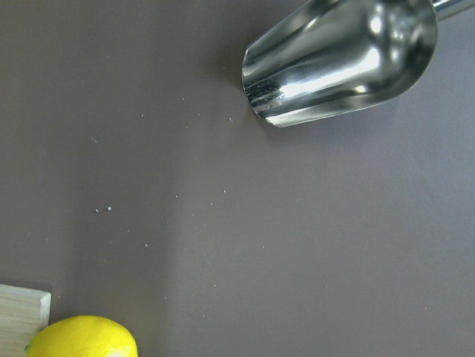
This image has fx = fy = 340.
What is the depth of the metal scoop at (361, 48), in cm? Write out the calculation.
True span: about 15.0 cm
Opposite edges: (242, 76), (437, 31)
Span in pixels = sqrt((437 - 242)^2 + (76 - 31)^2) = 200 px
Distance = focal length * true span / span in pixels = 340 * 15.0 / 200 = 25.5 cm
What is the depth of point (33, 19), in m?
0.288
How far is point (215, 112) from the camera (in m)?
0.300
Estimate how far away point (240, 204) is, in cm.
31.0
